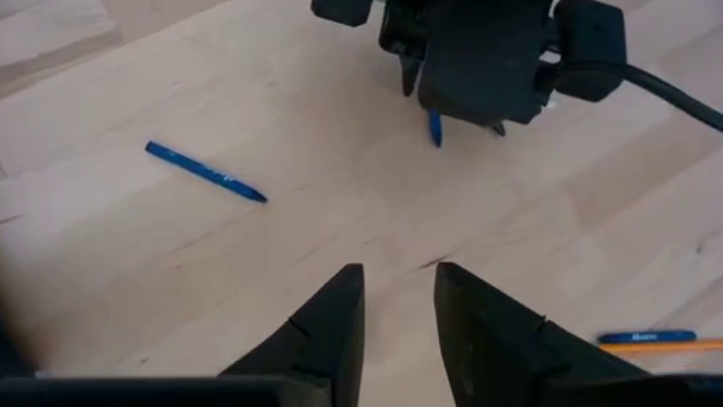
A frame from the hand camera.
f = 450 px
You point straight at the pencil located at (706, 344) after moving 11.2 inches right and 7.2 inches down.
The lateral offset of the pen located at (162, 153) from the gripper fingertips is 5.6 inches left.
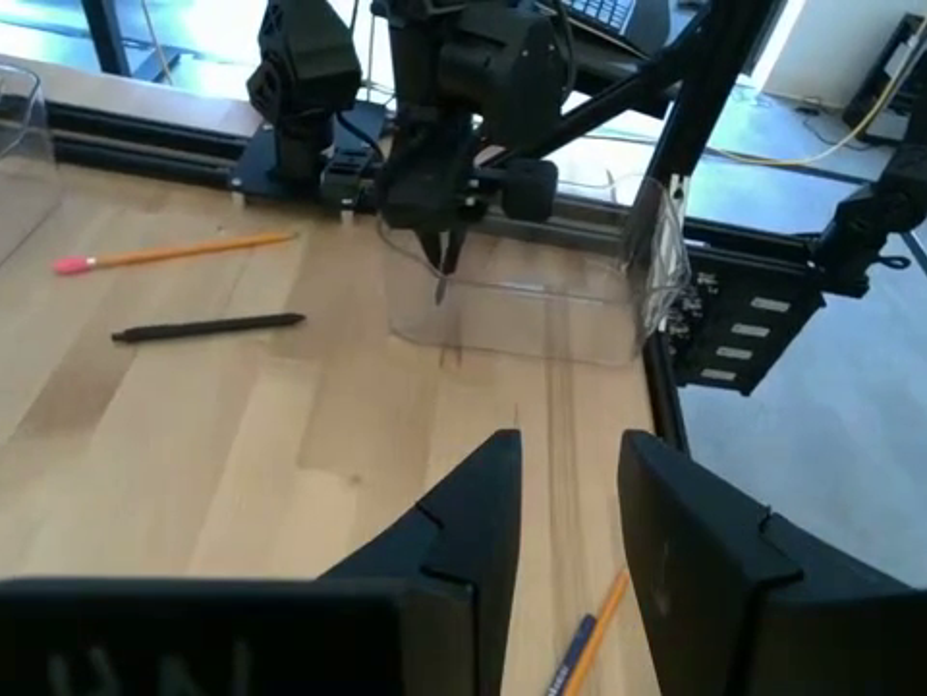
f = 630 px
You point straight at the blue stick after moving 1.4 inches right and 10.2 inches down.
The lateral offset of the pencil located at (615, 592) from the gripper fingertips is 2.3 inches right.
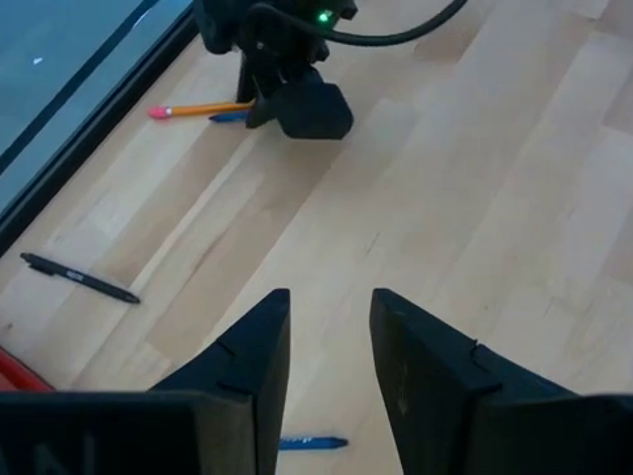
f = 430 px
You point straight at the orange pencil after moving 6.1 inches left and 1.1 inches up.
The lateral offset of the black pen from the gripper fingertips is 10.0 inches left.
